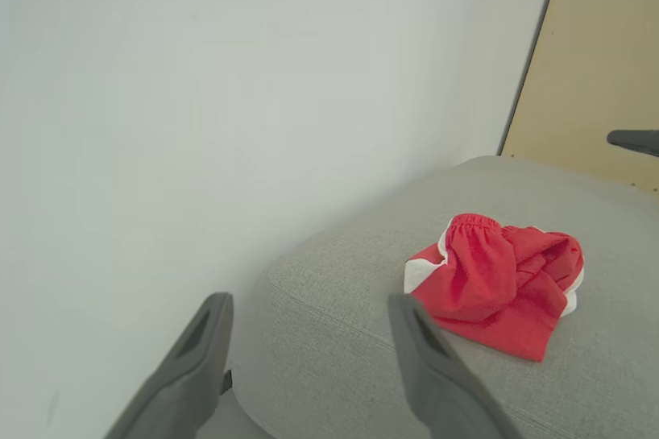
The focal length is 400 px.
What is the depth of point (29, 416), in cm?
44.5
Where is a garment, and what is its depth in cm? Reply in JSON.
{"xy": [495, 279], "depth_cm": 37.2}
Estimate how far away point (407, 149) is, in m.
1.00
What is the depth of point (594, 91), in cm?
148.5
